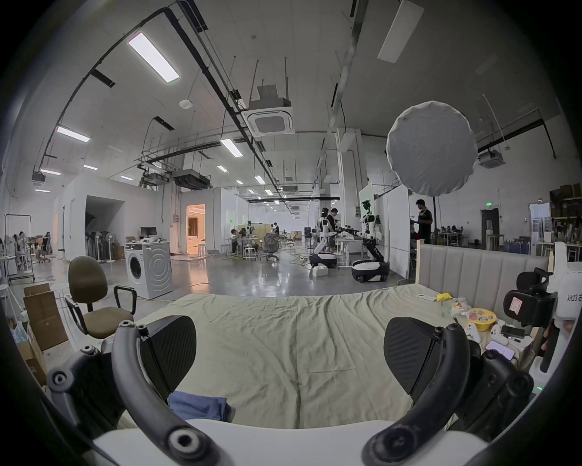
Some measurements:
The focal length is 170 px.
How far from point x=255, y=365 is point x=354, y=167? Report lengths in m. Estimated: 6.91 m.
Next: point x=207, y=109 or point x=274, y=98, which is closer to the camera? point x=274, y=98
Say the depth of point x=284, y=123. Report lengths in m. Point x=284, y=123 sits about 3.22 m away.
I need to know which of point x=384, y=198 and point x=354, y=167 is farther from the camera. The more distant is point x=354, y=167.
